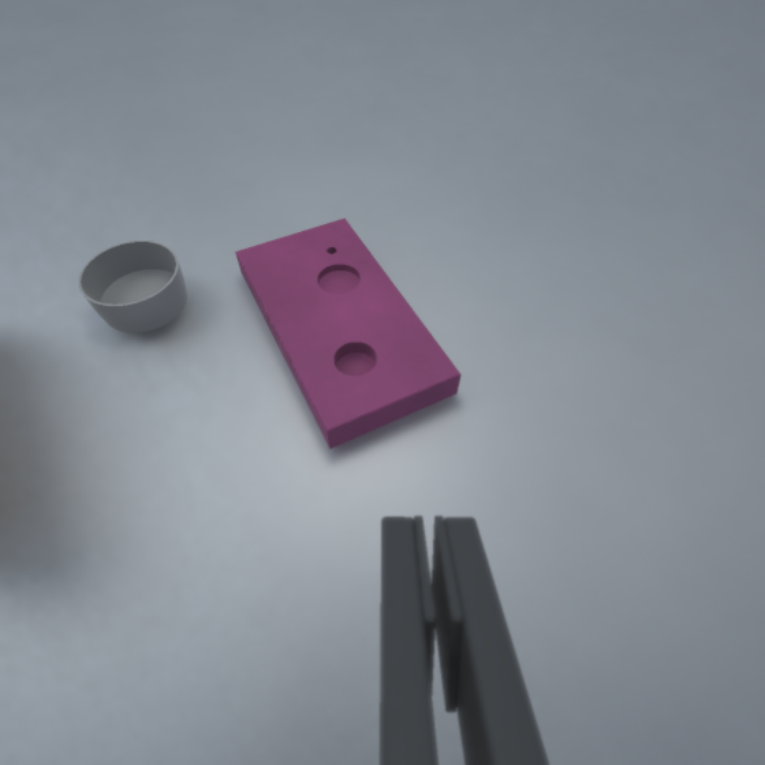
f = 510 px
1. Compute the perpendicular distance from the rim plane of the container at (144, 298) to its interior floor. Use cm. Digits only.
1.7
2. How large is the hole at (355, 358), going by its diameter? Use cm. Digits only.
2.0
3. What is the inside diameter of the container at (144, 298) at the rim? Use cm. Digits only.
4.5
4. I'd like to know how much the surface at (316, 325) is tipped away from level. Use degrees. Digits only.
0
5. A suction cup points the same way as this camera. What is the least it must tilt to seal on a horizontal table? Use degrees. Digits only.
36
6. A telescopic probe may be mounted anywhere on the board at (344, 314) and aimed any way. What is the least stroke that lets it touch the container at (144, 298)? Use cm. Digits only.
2.9
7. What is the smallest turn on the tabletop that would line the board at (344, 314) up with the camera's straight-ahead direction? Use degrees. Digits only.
27
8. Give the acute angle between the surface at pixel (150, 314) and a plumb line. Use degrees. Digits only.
6
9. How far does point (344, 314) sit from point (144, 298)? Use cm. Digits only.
10.9
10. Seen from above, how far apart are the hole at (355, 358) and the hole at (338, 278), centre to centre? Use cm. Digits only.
5.3
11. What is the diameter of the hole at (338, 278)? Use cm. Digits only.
2.2
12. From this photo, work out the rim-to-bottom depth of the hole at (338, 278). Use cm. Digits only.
0.4
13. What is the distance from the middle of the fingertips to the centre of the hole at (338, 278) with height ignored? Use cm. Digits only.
16.2
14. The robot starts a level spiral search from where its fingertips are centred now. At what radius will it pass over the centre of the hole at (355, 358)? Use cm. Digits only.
10.9
